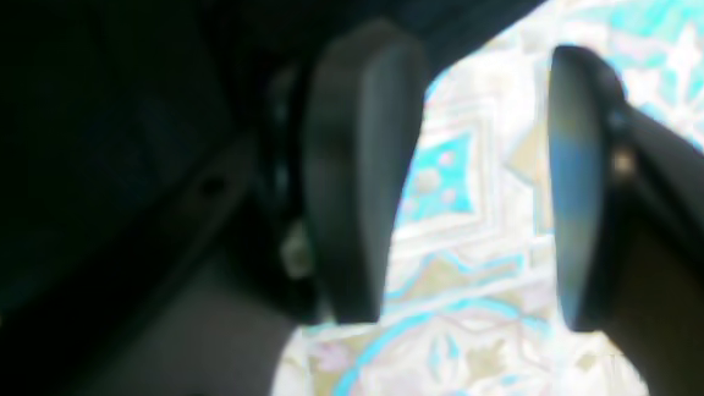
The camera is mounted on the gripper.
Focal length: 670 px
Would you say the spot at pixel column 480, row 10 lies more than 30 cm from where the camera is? No
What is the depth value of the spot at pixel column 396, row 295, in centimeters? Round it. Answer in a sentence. Relative to the camera, the spot at pixel column 396, row 295 sits at a depth of 22 cm.
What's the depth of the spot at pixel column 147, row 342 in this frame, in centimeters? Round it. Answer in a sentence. Looking through the camera, the spot at pixel column 147, row 342 is about 7 cm away.
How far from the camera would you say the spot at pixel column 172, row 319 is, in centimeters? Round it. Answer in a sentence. Relative to the camera, the spot at pixel column 172, row 319 sits at a depth of 7 cm.
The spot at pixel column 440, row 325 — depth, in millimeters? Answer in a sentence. The range from the camera to the spot at pixel column 440, row 325 is 232 mm.
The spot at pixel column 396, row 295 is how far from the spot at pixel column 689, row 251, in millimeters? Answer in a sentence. The spot at pixel column 396, row 295 lies at a distance from the spot at pixel column 689, row 251 of about 159 mm.
